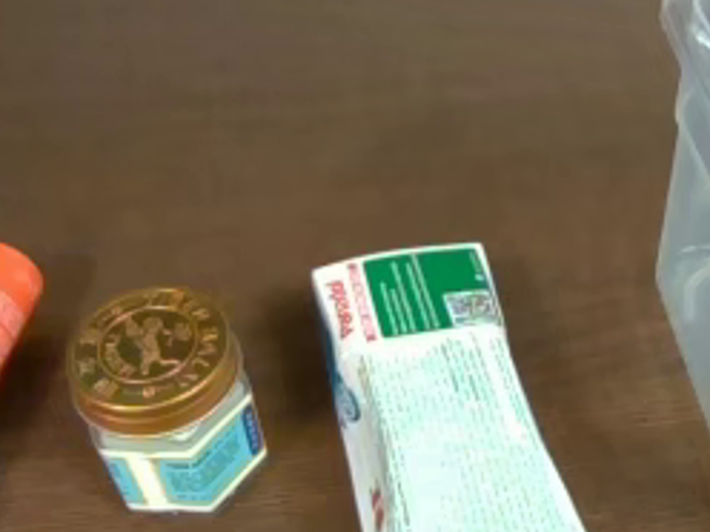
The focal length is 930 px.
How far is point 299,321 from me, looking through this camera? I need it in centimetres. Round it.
Approx. 30 cm
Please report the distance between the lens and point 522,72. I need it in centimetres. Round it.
Approx. 39 cm
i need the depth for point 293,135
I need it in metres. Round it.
Approx. 0.37 m
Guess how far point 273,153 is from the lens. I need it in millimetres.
Approx. 365 mm
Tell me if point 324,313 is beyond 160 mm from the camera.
Yes
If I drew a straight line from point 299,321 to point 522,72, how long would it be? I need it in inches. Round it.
Approx. 6 in
